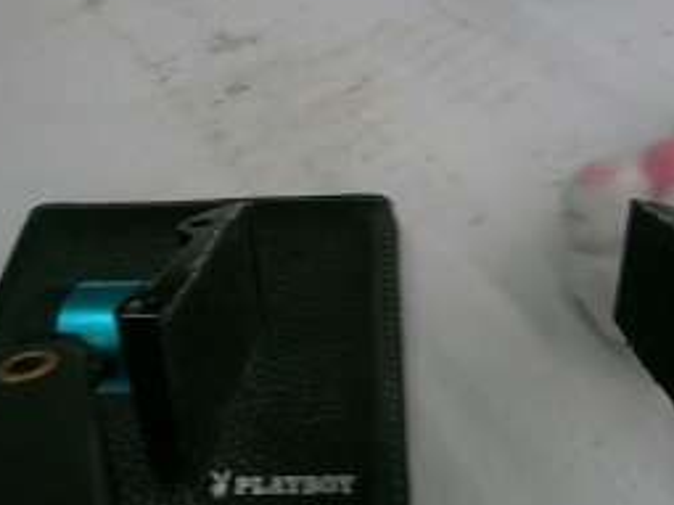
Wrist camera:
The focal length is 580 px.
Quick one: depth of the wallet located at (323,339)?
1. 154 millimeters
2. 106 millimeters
1. 154 millimeters
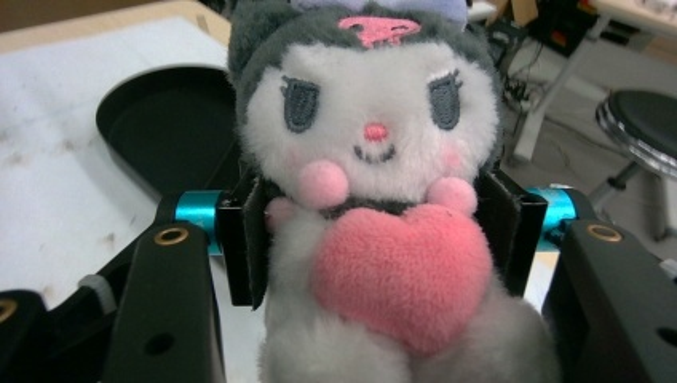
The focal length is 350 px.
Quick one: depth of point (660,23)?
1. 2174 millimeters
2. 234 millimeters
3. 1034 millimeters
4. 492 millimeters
3. 1034 millimeters
